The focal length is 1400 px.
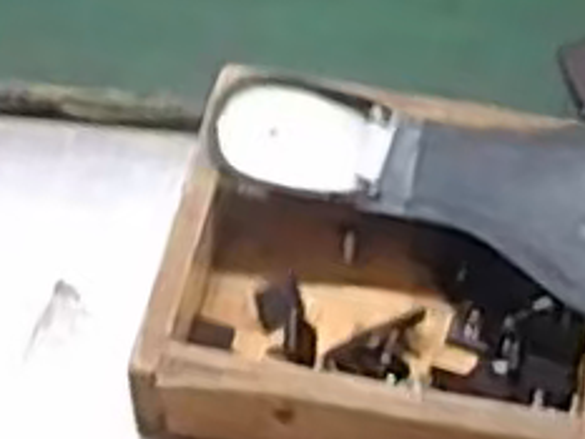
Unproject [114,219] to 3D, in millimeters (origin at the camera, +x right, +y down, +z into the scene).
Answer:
(-79, 0, 637)

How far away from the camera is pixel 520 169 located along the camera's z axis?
0.568 meters

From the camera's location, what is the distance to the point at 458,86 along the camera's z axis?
68.3 cm

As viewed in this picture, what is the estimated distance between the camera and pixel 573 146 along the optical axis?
570mm

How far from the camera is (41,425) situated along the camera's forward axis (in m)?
0.584

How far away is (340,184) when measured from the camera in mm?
574

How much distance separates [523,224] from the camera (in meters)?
0.559

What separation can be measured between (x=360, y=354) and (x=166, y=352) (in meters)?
0.089

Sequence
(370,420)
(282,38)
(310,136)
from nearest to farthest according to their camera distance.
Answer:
(370,420) → (310,136) → (282,38)

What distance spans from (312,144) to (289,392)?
108 mm

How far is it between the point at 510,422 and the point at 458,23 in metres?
0.254

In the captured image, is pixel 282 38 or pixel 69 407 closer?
pixel 69 407

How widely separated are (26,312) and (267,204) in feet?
0.363

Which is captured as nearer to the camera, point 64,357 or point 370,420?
point 370,420

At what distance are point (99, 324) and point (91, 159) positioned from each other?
94 millimetres

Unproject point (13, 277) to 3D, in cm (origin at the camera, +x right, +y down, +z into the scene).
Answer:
(-11.9, 2.4, 61.8)

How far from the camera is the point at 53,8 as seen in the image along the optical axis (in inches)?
28.72

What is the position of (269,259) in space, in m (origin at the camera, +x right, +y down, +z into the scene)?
(-0.009, 0.017, 0.602)

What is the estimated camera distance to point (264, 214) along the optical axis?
2.009 ft

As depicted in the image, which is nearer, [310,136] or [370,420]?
[370,420]

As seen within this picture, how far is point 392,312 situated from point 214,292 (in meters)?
0.075

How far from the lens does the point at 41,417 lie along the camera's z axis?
58.5cm

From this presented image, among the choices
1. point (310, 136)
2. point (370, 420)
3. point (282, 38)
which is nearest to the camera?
point (370, 420)
